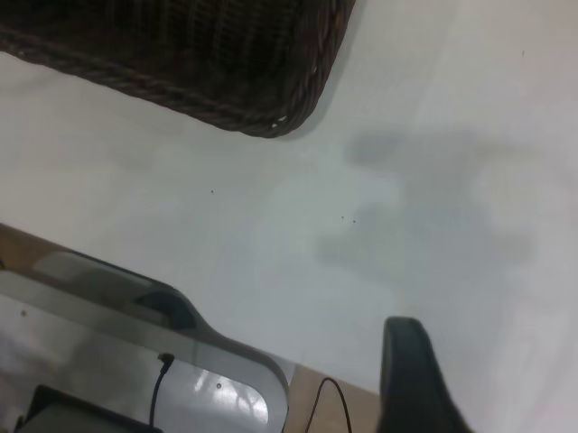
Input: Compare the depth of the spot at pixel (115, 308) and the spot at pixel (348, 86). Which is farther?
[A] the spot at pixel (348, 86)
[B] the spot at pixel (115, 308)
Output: [B]
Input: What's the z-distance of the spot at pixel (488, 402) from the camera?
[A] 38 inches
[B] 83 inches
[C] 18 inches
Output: [C]
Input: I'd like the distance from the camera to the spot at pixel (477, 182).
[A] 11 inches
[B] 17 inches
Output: [B]
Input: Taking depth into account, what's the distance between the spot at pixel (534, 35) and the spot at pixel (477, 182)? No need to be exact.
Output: 5 inches.
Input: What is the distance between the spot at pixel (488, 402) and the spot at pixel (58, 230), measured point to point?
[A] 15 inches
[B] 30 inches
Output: [A]
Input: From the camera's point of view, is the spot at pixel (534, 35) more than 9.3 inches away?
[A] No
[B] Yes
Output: [B]
